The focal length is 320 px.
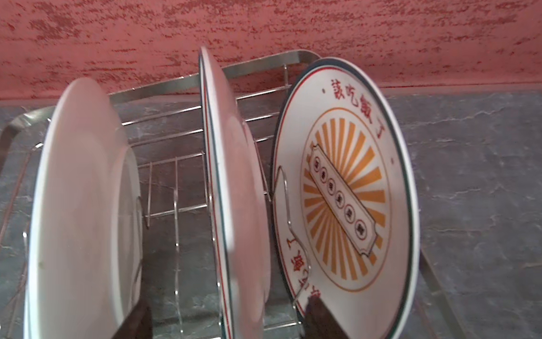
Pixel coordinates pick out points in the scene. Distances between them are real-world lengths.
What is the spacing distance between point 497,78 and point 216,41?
0.346 m

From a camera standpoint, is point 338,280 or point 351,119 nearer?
point 351,119

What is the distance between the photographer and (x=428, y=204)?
338mm

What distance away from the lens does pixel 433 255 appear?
12.33 inches

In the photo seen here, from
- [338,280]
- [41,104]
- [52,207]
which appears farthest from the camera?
[41,104]

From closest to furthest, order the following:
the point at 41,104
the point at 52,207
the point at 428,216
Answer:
the point at 52,207 < the point at 428,216 < the point at 41,104

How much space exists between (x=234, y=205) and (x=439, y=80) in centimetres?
40.3

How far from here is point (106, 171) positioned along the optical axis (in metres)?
0.167

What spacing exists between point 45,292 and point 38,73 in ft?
1.481

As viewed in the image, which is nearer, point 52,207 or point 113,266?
point 52,207

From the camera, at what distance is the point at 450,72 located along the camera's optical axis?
423mm

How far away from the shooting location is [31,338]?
11.4cm

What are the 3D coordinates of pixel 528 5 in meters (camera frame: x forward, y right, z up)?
(0.350, 0.254, 0.156)

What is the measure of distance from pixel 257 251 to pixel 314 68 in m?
0.134

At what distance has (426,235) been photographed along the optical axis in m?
0.323

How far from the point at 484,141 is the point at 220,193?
34.9cm

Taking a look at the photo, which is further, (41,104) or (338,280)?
(41,104)

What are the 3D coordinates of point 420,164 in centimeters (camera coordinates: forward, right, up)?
(36.1, 15.1, 0.8)

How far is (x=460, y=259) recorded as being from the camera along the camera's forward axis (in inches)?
12.23

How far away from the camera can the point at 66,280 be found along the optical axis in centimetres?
12.8

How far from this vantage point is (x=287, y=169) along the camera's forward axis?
0.964 feet

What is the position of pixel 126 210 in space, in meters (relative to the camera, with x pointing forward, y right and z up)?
(0.196, -0.093, -0.024)

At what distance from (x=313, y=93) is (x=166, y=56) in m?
0.249
